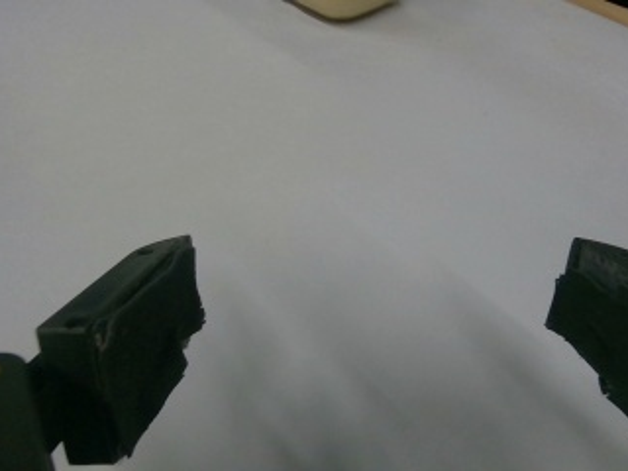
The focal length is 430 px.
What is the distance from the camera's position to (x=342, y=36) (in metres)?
0.285

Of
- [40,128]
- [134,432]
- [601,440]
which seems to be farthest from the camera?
[40,128]

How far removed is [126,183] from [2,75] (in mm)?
119

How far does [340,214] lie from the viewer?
18.5cm

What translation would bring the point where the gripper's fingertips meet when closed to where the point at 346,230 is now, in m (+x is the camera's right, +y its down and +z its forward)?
(0.000, -0.008, 0.067)

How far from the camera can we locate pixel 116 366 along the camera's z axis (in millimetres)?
65

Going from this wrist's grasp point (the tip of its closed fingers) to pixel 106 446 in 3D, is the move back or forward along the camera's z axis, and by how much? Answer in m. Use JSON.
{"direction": "back", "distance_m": 0.046}

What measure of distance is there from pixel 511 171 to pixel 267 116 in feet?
0.417

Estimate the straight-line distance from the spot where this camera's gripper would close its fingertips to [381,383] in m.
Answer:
0.051

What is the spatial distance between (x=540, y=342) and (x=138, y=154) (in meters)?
0.189

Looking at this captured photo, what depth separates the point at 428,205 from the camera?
19.0 centimetres

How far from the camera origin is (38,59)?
0.825 feet

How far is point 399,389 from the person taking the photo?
0.138 m

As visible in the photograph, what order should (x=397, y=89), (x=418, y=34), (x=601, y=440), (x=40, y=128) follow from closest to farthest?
(x=601, y=440) → (x=40, y=128) → (x=397, y=89) → (x=418, y=34)

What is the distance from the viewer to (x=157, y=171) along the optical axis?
7.77 inches

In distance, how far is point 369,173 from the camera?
201 millimetres

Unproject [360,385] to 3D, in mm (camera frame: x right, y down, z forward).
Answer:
(15, 49, 138)

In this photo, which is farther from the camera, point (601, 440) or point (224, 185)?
point (224, 185)

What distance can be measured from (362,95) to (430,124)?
0.043 metres

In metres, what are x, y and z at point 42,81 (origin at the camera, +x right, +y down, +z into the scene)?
(-0.148, -0.084, 0.238)

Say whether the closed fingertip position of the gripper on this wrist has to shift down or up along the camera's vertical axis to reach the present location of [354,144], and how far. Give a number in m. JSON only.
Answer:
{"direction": "up", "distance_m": 0.052}

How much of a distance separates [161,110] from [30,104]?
0.066 m

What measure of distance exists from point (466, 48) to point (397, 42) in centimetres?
4.7

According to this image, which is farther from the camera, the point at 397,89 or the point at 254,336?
the point at 397,89

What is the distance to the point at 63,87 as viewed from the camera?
23.5cm

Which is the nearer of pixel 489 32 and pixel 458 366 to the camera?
pixel 458 366

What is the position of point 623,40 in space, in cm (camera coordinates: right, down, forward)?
(23.0, -14.5, 30.4)
